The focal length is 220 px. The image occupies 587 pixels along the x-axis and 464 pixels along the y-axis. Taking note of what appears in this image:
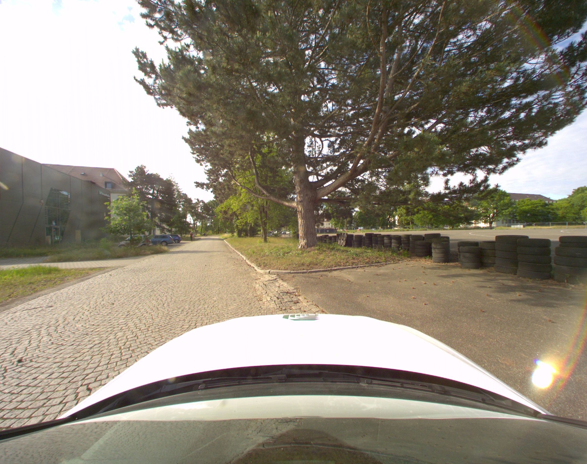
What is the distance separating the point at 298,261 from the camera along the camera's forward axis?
342 inches

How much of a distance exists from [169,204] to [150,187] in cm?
585

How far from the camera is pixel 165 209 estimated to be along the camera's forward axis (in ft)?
179

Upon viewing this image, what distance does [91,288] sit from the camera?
6195mm

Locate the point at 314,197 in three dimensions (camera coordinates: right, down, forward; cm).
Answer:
(89, -177, 1175)

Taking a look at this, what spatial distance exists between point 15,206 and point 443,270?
1478 inches

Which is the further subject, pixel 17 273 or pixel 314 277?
pixel 17 273

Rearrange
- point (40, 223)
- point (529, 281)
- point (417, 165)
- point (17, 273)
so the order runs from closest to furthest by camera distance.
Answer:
1. point (417, 165)
2. point (529, 281)
3. point (17, 273)
4. point (40, 223)

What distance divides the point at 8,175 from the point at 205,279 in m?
30.9

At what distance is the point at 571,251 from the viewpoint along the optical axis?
542 cm

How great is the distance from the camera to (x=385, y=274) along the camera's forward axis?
6918 mm

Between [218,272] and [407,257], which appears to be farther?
[407,257]

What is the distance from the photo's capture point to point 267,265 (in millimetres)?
8700

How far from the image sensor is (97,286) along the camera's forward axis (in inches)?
257

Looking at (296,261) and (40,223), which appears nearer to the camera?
(296,261)

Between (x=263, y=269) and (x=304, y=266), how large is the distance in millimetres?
1564

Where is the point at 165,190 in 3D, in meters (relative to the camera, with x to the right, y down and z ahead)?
(-33.01, -9.96, 55.01)

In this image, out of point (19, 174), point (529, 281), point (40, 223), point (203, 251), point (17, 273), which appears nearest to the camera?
point (529, 281)

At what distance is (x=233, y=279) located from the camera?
708 centimetres

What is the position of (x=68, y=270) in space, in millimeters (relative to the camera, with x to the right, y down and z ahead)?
(-10262, 1745, 9825)

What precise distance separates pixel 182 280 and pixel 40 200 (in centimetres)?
3320

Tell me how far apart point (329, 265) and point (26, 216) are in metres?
34.9

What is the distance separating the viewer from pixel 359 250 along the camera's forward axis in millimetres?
12083
